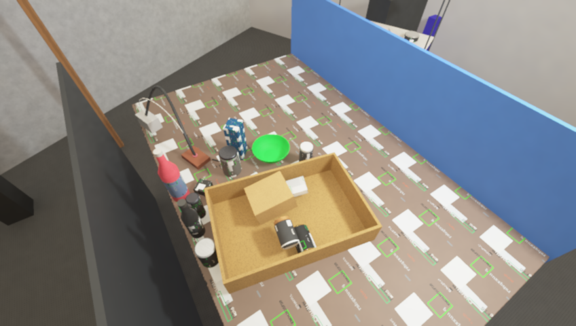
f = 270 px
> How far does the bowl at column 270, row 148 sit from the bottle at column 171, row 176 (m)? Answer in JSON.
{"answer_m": 0.52}
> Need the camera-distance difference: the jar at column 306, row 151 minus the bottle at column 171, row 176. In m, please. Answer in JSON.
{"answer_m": 0.18}
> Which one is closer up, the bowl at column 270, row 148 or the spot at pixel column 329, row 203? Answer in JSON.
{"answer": "spot at pixel column 329, row 203"}
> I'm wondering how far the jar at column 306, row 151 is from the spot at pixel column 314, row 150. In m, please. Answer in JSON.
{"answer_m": 0.18}
